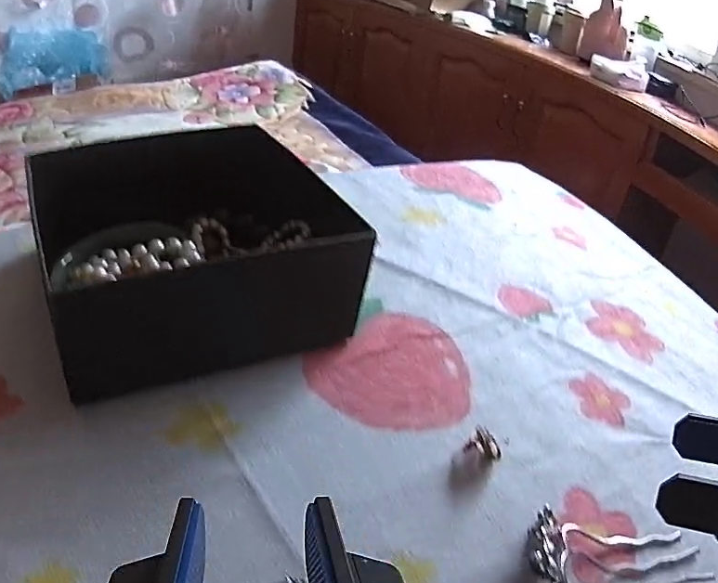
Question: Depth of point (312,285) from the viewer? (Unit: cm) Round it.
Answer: 23

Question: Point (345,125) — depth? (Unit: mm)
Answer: 1275

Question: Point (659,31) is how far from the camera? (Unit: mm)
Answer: 1382

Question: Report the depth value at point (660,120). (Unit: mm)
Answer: 1164

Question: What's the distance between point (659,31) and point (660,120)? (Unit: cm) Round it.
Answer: 46

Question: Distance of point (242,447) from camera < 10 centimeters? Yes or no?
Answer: no

